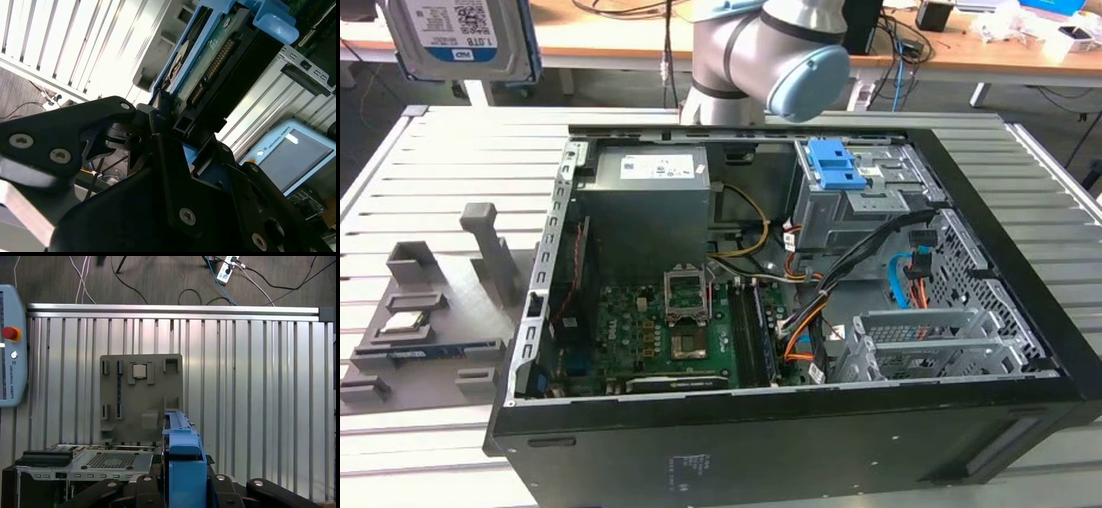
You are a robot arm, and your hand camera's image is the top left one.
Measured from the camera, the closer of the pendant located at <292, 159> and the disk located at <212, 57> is the disk.
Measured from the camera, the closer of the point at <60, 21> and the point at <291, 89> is the point at <60, 21>.
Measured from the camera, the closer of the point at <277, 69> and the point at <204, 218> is the point at <204, 218>.
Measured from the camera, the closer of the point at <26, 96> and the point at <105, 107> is the point at <105, 107>.
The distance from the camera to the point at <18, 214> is 0.065 m.
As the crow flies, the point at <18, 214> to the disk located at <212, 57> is 0.104 m.
